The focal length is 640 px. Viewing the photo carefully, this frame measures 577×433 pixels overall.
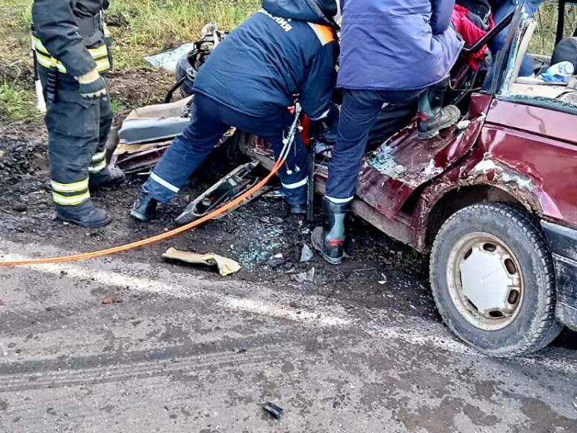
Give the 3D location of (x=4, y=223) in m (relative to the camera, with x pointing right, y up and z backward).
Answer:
(-1.85, -0.04, -4.27)

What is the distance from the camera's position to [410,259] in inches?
152

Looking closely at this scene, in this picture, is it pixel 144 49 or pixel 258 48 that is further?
pixel 144 49

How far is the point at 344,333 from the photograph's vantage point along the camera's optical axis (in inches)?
126

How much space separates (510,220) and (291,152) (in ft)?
5.32

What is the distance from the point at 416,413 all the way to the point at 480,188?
1.09 meters

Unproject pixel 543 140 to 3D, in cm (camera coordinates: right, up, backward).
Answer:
(109, 32, -263)

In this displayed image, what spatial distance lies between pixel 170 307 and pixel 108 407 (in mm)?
774

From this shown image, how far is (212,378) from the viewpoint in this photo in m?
2.88

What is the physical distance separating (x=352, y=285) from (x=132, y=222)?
1.60 m

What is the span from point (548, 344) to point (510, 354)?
0.30 meters

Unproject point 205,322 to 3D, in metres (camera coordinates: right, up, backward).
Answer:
(-0.42, -0.53, -3.28)

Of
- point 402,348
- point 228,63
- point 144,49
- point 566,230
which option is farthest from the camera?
point 144,49

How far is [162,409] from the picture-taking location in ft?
8.85

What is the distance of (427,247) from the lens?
3409 millimetres

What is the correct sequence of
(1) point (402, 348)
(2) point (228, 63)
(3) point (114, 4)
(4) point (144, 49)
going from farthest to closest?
1. (3) point (114, 4)
2. (4) point (144, 49)
3. (2) point (228, 63)
4. (1) point (402, 348)

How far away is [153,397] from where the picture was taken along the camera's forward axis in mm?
2765

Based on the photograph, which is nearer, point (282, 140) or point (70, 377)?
point (70, 377)

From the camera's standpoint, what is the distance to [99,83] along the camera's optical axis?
12.7 feet

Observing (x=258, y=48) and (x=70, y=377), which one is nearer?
(x=70, y=377)

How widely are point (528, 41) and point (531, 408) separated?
168cm

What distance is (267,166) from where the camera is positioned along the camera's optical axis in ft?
14.2

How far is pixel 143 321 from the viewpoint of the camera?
3286 millimetres
